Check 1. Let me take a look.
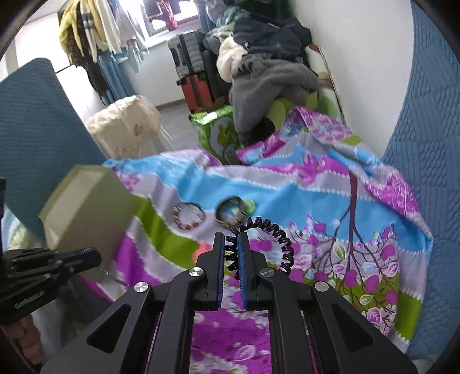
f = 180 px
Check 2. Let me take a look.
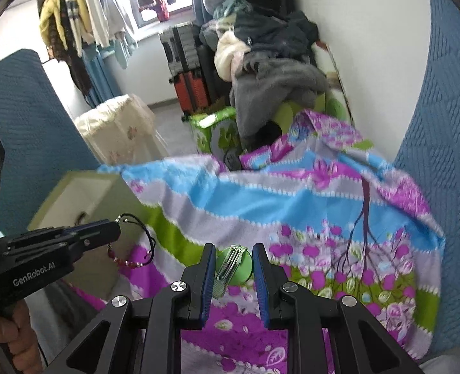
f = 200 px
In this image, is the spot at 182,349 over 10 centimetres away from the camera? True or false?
True.
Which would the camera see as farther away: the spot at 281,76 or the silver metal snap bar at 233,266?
The spot at 281,76.
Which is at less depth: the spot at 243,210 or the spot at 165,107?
The spot at 243,210.
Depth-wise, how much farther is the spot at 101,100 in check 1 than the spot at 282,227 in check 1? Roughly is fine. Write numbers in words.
Ninety-nine centimetres.
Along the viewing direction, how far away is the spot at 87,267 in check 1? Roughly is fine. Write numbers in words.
Eleven centimetres.
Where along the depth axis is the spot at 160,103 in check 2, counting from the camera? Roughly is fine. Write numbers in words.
Two hundred sixteen centimetres.
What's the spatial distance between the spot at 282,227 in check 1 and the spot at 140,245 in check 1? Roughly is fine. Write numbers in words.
Twenty-one centimetres.
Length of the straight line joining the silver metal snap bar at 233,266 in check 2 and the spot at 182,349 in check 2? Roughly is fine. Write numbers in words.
Seventeen centimetres.
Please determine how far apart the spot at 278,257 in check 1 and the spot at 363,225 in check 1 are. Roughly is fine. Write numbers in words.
Fourteen centimetres.
